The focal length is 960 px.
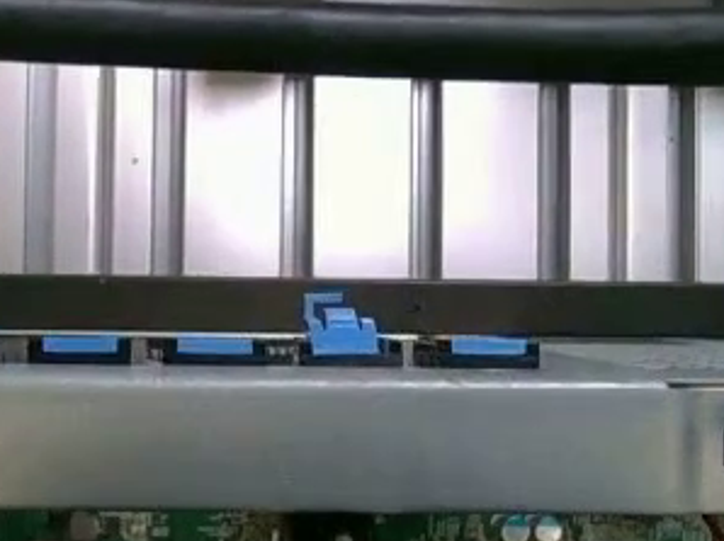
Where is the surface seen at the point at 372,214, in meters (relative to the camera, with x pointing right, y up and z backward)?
(0.003, 0.017, -0.294)

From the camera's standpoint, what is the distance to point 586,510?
12.4 cm

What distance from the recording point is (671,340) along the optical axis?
0.285 m

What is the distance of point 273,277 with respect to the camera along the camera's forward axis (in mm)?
277

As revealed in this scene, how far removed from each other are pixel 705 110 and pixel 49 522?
0.766 ft

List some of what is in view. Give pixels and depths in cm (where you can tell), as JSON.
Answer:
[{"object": "grey case wall", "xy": [205, 433], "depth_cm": 11.7}, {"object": "black cable", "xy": [205, 27]}]

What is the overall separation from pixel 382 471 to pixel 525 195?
0.633 ft

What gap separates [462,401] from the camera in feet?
0.398

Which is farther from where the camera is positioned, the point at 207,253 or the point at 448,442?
the point at 207,253

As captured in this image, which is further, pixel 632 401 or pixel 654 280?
pixel 654 280

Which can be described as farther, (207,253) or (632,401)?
(207,253)

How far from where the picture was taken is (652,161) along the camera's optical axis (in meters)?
0.307

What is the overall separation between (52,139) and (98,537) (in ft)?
0.389

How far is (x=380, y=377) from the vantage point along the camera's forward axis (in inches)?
4.91

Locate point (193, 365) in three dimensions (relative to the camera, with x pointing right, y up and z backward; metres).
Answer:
(-0.024, -0.014, -0.135)

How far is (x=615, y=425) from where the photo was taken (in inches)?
4.89

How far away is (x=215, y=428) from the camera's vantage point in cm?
11.7
